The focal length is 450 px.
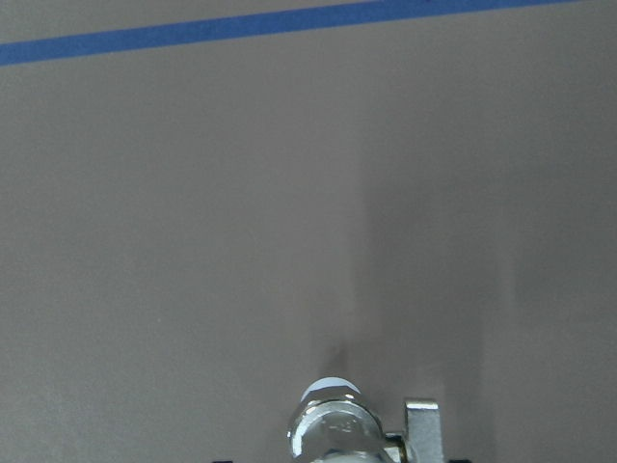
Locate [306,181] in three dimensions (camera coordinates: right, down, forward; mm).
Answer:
(-1, -26, 221)

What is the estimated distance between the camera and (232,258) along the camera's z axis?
223 mm

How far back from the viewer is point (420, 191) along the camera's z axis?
0.222 meters

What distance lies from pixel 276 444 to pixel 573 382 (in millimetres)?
156

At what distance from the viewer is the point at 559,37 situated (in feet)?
0.714

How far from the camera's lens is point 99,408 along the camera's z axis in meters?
0.227

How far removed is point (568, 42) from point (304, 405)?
21.3 centimetres

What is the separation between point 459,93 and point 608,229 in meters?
0.102

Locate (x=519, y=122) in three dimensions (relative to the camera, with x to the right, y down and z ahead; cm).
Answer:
(10.4, -5.5, 22.0)

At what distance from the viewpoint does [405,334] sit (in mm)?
227

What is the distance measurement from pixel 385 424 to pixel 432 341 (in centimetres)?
4.9

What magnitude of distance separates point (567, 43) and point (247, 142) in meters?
0.164

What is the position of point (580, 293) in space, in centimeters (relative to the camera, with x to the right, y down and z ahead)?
(13.8, 3.0, 22.7)

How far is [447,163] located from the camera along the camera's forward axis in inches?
8.70

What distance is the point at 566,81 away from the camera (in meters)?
0.219

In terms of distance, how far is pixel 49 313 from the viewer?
0.223 metres

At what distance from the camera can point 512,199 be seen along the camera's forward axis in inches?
8.77
